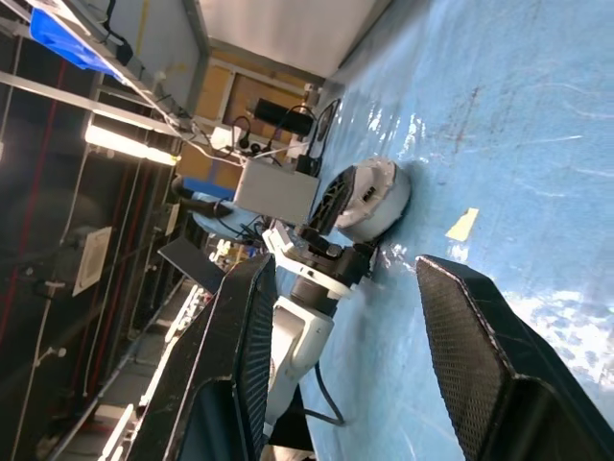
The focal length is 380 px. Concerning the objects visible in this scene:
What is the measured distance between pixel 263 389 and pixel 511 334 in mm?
49

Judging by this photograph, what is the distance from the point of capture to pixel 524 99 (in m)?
0.247

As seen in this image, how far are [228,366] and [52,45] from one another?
0.746 metres

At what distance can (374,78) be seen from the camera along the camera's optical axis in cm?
66.5

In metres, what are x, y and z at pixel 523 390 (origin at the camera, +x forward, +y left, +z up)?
(0.060, -0.035, -0.025)

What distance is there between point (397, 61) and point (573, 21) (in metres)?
0.351

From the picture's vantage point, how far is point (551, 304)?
180 millimetres

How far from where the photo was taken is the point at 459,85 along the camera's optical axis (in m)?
0.342

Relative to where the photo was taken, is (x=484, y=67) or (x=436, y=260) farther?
(x=484, y=67)

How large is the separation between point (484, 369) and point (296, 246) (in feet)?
1.033

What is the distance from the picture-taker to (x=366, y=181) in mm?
366

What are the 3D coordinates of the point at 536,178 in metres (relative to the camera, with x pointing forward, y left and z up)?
(0.216, -0.134, 0.032)

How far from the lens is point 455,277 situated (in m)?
0.082

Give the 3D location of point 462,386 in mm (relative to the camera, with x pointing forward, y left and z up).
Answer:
(76, -32, -31)

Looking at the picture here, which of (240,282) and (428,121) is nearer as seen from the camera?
(240,282)

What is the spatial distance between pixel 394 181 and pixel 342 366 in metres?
0.205

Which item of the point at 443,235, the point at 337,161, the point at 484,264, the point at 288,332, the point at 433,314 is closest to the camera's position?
the point at 433,314

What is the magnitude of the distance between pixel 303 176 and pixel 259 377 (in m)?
0.812

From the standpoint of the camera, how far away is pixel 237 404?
2.49 inches

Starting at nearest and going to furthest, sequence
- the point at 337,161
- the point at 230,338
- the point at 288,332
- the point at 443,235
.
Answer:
the point at 230,338
the point at 443,235
the point at 288,332
the point at 337,161

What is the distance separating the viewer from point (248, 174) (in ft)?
2.759

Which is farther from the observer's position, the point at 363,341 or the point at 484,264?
the point at 363,341

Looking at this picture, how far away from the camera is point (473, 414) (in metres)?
0.071
